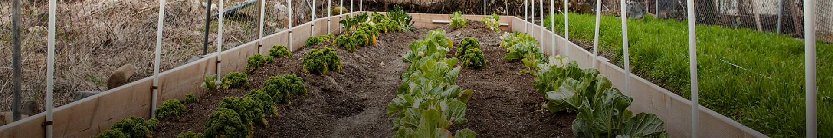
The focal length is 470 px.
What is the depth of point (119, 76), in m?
3.904
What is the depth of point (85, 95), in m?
3.338
